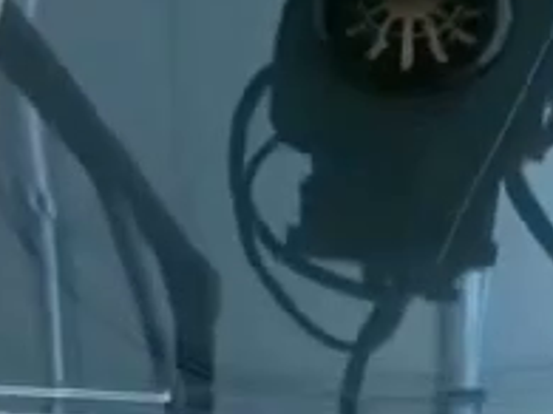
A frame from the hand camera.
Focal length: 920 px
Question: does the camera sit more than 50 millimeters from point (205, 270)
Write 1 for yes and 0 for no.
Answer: 1

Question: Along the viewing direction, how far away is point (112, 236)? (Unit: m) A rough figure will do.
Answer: The camera is 0.14 meters from point (112, 236).

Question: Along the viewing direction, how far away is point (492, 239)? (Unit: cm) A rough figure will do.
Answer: 12 centimeters from the camera.

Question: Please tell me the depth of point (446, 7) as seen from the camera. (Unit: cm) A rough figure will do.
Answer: Its depth is about 15 centimeters.

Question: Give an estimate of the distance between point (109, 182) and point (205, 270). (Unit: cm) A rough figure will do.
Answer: roughly 2 centimeters

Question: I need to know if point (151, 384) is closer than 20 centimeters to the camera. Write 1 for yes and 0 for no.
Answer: 1

